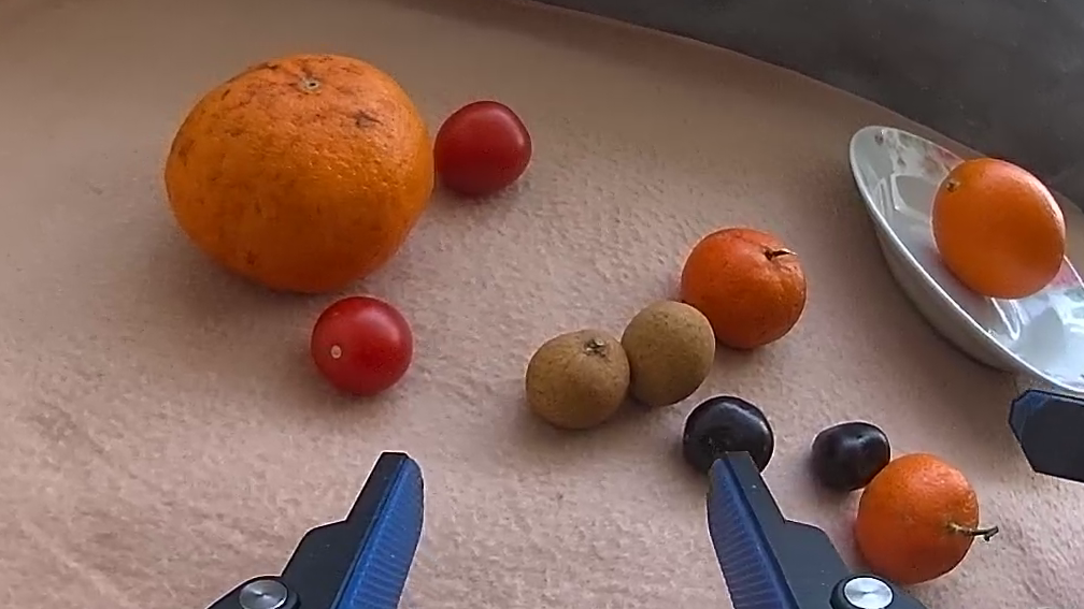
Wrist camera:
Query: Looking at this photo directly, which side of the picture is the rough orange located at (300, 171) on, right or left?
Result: left
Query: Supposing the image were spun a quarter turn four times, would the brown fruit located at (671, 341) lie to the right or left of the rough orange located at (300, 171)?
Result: right
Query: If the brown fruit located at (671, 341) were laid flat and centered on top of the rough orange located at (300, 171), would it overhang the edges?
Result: no
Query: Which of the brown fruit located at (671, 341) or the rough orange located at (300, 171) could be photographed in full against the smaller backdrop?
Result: the brown fruit
